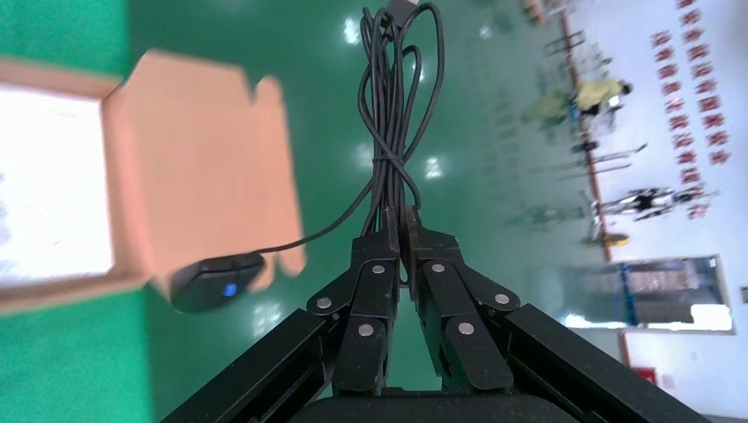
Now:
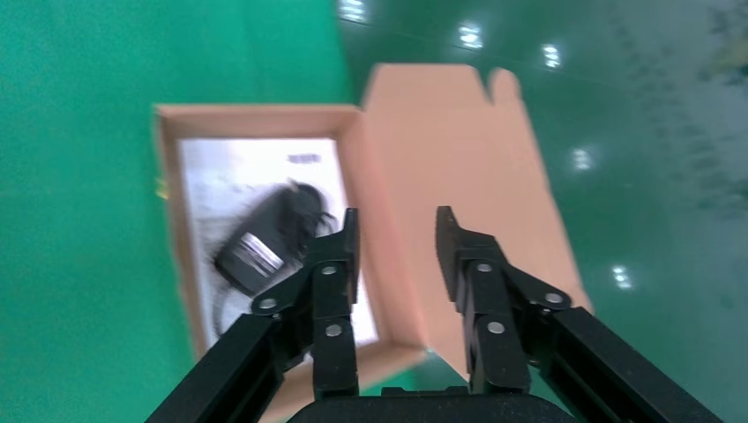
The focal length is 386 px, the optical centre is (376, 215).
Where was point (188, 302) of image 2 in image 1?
out of view
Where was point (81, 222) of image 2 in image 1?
out of view
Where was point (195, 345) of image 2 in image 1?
out of view
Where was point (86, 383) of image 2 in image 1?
out of view
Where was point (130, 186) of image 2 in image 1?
out of view
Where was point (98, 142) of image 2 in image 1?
out of view
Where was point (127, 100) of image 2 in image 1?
out of view
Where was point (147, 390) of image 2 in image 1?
out of view
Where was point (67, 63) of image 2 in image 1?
out of view
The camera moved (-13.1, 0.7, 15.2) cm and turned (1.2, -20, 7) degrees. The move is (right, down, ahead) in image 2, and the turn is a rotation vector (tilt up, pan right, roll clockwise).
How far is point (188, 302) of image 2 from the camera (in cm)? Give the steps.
Same point in image 1: out of view, so can't triangulate
Depth by eye ~ 29.0 cm
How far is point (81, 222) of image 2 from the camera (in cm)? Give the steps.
Same point in image 1: out of view, so can't triangulate
Depth by eye ~ 27.9 cm
